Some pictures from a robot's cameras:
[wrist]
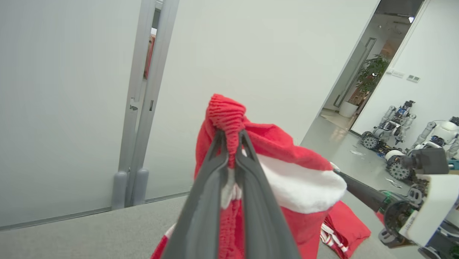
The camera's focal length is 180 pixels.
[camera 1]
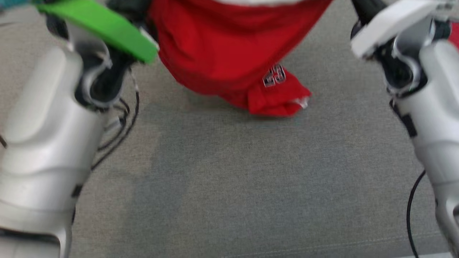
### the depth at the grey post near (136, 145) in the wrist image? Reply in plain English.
Maybe 23.0 inches.

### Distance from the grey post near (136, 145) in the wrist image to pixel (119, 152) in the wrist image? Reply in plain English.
~2.1 inches

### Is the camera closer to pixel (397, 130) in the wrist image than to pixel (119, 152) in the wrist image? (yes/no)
No

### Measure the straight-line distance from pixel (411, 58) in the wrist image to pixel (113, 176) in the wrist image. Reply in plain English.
That's roughly 183.4 inches.

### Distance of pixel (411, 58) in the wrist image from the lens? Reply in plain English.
122.8 inches or so.

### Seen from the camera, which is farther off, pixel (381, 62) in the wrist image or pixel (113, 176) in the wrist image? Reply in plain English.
My answer is pixel (381, 62) in the wrist image.

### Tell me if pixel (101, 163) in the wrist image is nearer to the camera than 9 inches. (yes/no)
No

